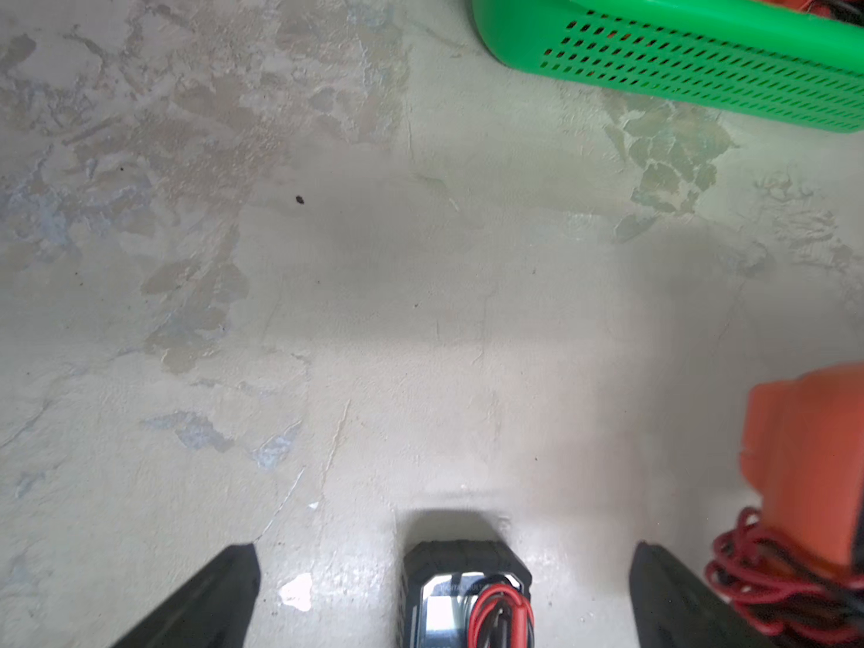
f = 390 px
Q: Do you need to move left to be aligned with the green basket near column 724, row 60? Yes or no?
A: No.
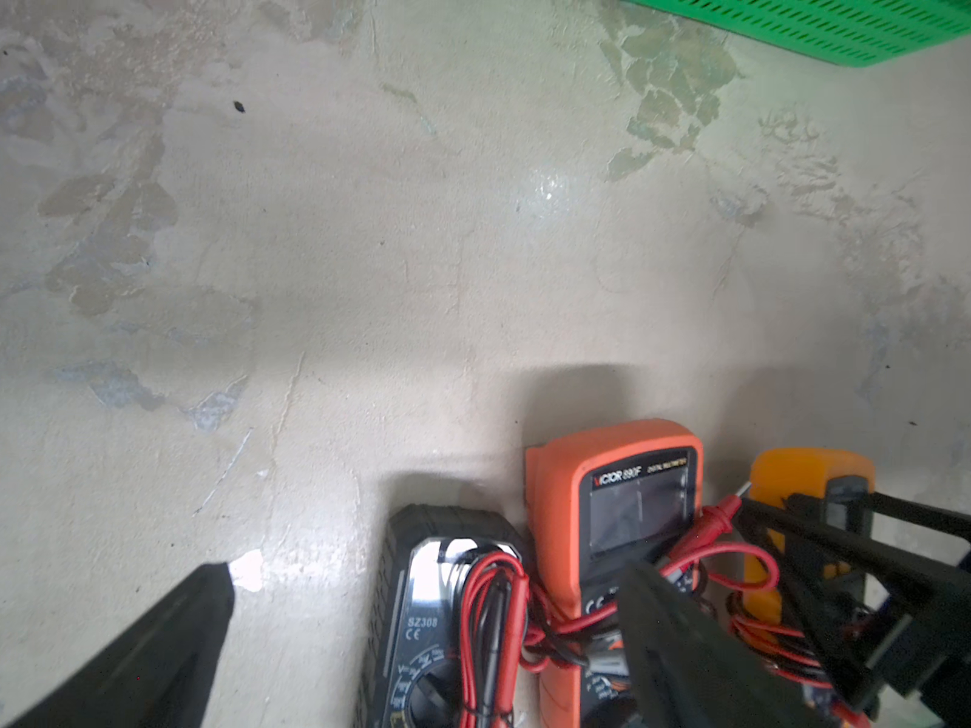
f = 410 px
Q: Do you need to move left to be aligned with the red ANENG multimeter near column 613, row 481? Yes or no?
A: No.
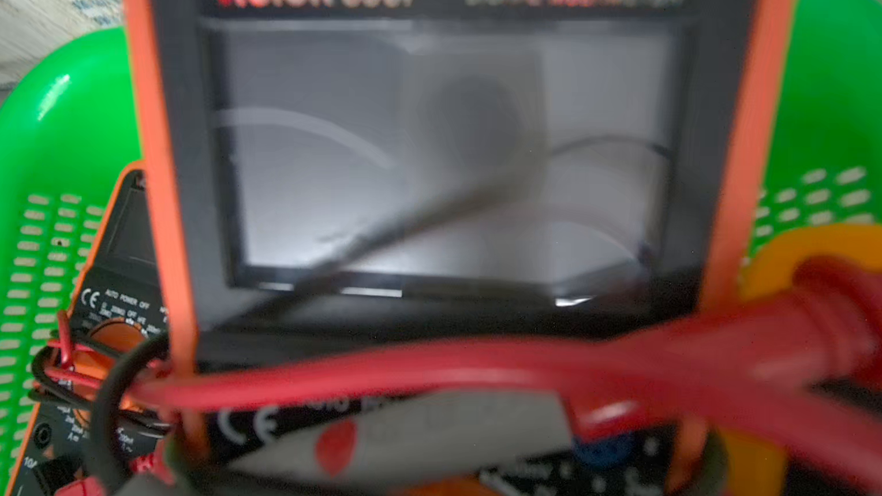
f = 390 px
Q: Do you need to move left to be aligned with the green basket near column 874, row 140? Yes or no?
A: No.
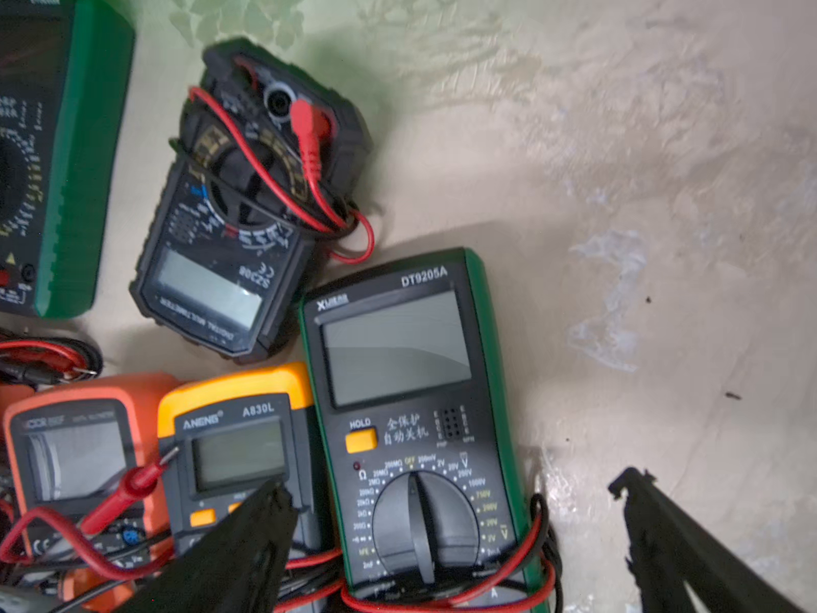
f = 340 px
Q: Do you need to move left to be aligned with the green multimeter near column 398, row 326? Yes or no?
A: Yes.
